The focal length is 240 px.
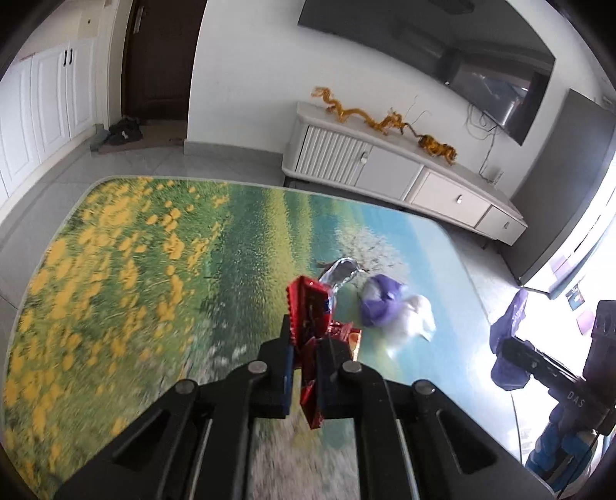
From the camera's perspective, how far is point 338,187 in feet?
3.53

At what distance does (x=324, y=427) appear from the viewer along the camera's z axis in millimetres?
140

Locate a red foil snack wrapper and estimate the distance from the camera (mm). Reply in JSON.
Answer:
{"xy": [312, 308], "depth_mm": 107}

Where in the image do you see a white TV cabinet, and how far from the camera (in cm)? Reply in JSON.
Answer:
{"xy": [404, 169], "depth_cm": 99.0}

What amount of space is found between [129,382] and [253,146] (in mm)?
1306

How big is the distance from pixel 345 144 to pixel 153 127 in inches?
61.82

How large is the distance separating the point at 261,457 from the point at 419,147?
1338 millimetres

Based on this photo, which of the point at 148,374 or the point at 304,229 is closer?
the point at 148,374

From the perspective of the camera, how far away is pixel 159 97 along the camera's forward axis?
1321mm

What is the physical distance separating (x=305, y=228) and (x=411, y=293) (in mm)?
144

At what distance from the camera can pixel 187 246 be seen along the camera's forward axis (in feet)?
0.70

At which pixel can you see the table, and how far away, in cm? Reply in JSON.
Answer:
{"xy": [116, 269], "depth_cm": 17.3}

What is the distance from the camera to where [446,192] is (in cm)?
107.6

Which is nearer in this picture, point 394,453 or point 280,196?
point 394,453

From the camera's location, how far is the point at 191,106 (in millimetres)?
985

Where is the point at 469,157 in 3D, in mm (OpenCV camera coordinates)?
(1090, -675, 1180)

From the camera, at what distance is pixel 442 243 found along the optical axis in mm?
340

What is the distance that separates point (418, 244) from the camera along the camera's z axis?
318 millimetres

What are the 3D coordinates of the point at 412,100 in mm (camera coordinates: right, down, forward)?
(570, -837, 947)

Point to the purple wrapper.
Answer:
(500, 335)

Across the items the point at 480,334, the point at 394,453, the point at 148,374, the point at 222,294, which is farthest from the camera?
the point at 480,334

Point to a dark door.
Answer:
[162,58]
